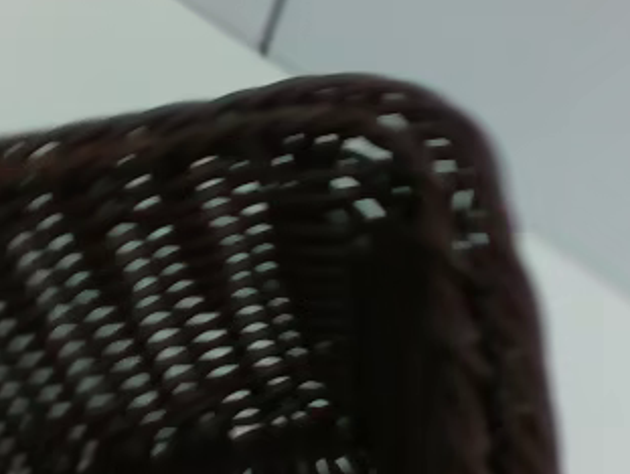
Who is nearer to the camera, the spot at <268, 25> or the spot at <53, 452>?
The spot at <53, 452>
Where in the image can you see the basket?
<140, 468>
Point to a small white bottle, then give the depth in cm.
I can't find the small white bottle in this picture.
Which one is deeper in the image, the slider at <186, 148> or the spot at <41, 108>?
The camera can't see the slider from here.
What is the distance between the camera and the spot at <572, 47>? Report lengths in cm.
About 45.3 cm
